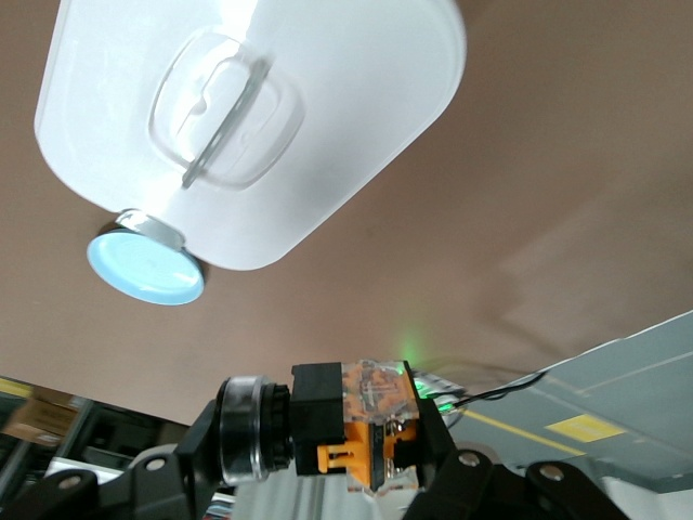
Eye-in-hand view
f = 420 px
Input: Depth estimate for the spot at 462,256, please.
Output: approximately 63.3 centimetres
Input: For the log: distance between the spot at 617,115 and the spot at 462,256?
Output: approximately 26.6 centimetres
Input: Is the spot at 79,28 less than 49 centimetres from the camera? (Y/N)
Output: Y
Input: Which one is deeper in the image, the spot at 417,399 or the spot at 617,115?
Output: the spot at 617,115
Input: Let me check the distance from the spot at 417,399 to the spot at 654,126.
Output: approximately 48.4 centimetres
